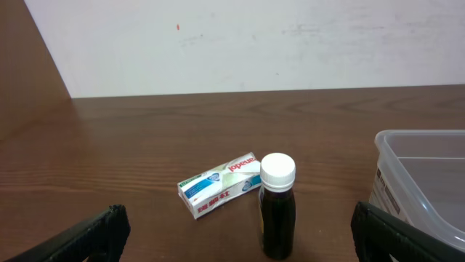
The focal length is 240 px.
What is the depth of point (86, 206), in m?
0.325
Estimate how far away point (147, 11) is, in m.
0.545
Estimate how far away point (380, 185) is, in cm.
24.8
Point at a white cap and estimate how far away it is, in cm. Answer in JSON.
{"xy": [278, 164], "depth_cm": 19.9}
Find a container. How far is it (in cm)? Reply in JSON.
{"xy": [418, 191], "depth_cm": 17.7}
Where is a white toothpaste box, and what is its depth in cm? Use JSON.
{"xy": [208, 189], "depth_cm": 28.9}
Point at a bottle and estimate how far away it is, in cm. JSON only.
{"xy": [277, 202], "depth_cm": 20.2}
